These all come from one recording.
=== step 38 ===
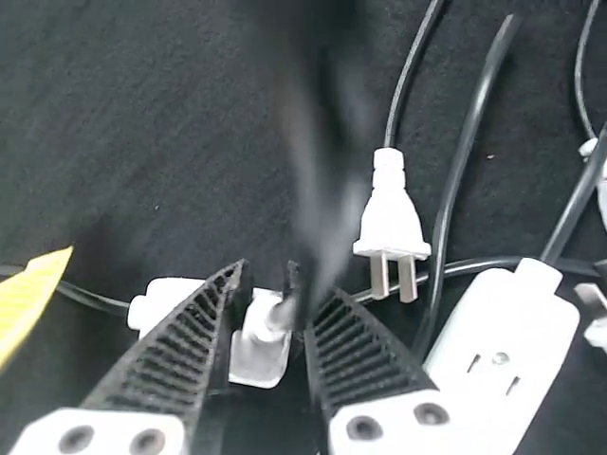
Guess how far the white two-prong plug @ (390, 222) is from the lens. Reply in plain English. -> The depth is 14.0 cm.
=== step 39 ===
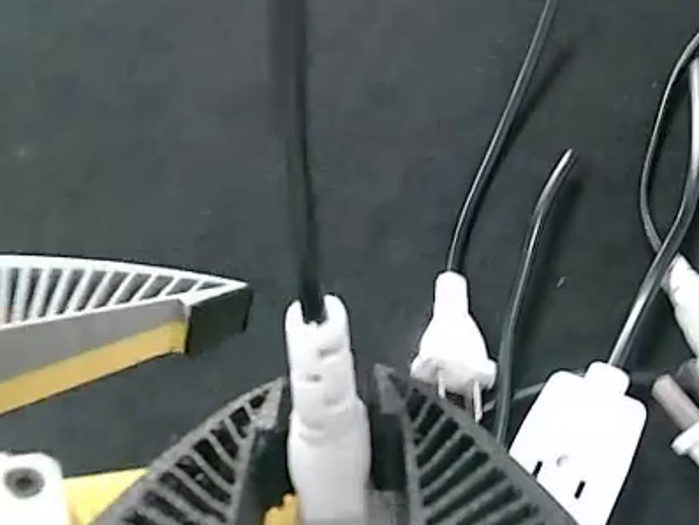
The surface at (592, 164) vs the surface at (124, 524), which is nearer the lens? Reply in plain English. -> The surface at (124, 524).
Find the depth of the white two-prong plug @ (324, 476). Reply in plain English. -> Approximately 11.7 cm.
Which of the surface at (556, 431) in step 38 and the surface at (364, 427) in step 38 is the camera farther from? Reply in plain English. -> The more distant is the surface at (556, 431) in step 38.
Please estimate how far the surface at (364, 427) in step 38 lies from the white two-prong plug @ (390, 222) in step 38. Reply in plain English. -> 7.4 cm
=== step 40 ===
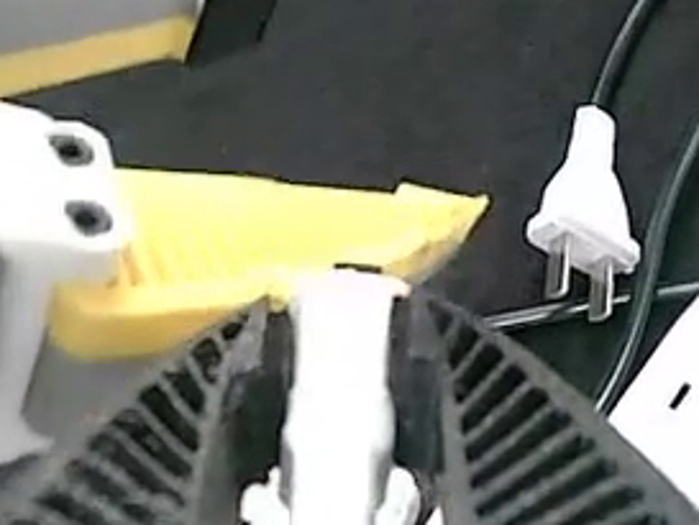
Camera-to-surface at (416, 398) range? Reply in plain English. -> The camera is 12.1 cm from the surface at (416, 398).
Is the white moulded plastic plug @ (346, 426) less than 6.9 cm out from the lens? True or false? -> False
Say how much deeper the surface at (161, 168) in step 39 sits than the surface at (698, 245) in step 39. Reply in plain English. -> My estimate is 7.8 cm.
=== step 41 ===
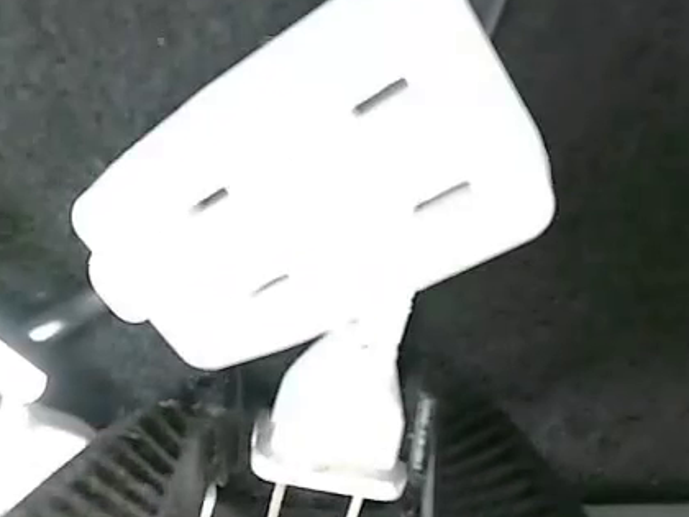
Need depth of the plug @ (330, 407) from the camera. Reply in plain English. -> Somewhere near 11.0 cm.
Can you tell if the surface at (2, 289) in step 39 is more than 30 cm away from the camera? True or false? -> False
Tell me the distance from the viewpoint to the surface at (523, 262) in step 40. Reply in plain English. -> The depth is 26.1 cm.
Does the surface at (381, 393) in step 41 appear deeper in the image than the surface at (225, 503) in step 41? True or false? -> False
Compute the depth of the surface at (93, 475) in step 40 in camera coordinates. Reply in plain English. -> Roughly 10.4 cm from the viewpoint.
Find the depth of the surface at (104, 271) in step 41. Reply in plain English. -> Estimated at 8.7 cm.
